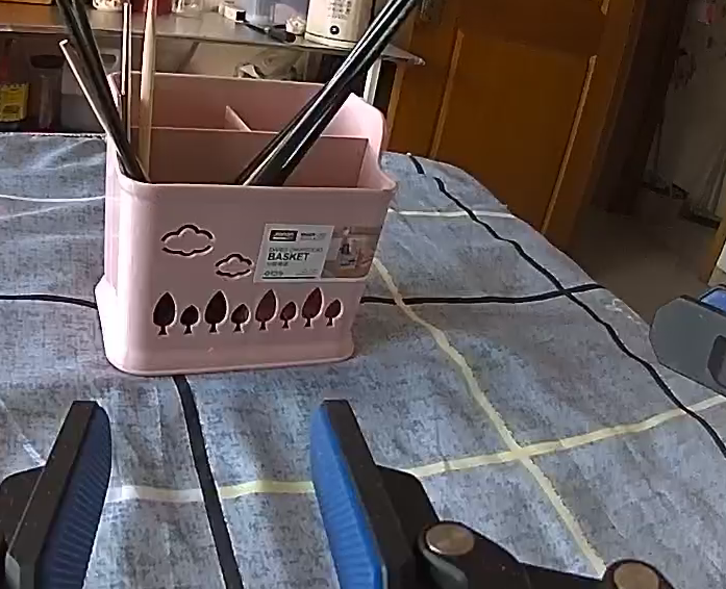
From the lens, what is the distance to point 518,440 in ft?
1.15

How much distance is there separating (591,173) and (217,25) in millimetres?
1278

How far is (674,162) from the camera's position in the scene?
3434 mm

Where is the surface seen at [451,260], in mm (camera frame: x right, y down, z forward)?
(73, -27, 524)

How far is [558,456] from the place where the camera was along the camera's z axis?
347 mm

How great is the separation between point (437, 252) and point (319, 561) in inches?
12.78

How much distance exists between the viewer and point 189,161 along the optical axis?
1.057ft

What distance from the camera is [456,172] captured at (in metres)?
0.75

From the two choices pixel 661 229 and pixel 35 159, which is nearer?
pixel 35 159

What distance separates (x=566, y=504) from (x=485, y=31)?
4.903 feet

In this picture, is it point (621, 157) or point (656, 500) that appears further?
point (621, 157)

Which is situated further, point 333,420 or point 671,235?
point 671,235

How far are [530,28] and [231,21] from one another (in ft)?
2.66

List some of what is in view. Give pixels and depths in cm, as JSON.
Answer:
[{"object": "pink basket", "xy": [247, 269], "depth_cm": 32.6}]

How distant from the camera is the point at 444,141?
1695 millimetres

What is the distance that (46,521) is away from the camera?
0.255 ft

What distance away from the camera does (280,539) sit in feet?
0.84

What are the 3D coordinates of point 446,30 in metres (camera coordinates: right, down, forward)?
(0.234, -0.654, 1.519)
